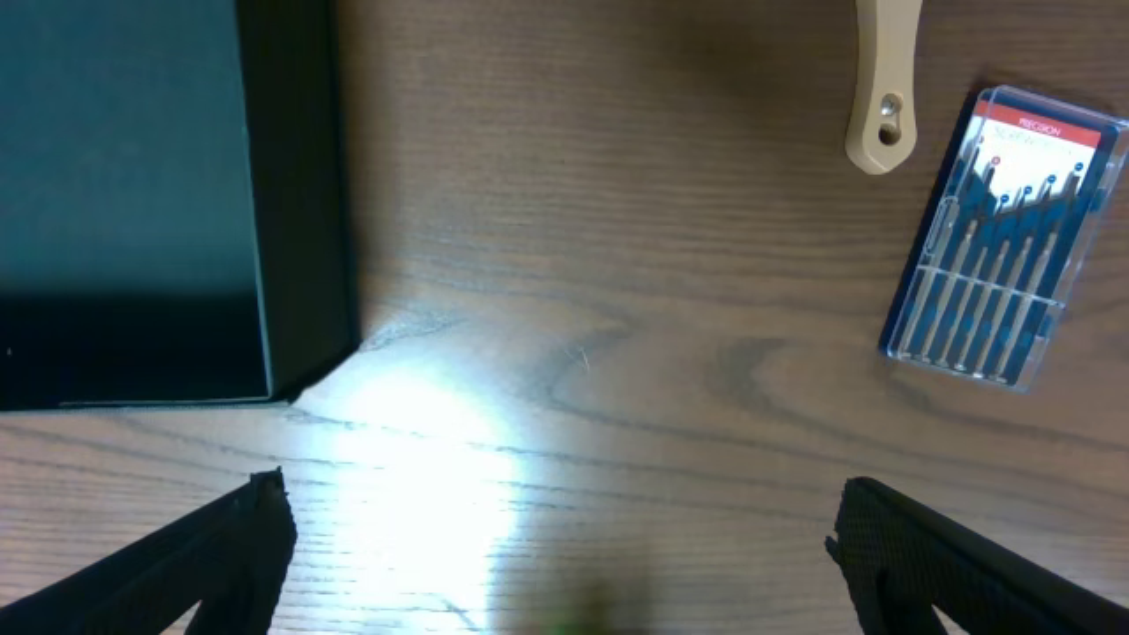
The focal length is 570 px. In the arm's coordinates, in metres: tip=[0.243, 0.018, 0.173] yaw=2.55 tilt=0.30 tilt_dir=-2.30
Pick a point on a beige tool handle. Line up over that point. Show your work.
Beige tool handle: at (884, 89)
Where the gripper would land: (545, 336)
Gap right in the picture ≈ 0.148 m
Gap up in the picture ≈ 0.113 m
Picture right, in the arm's axes = (cos(yaw), sin(yaw)) = (cos(2.55), sin(2.55)) = (-0.830, 0.558)
Picture up, in the arm's axes = (-sin(yaw), cos(yaw)) = (-0.558, -0.830)
Move = gap right · picture right + gap up · picture up = 0.148 · (-0.830, 0.558) + 0.113 · (-0.558, -0.830) = (-0.186, -0.011) m
Goal = tip + move = (0.243, 0.018) + (-0.186, -0.011) = (0.057, 0.007) m
Distance to move = √((-0.186)² + (-0.011)²) = 0.186 m
Lined up to begin with (within 0.02 m)? 0.186 ≥ 0.02, so no
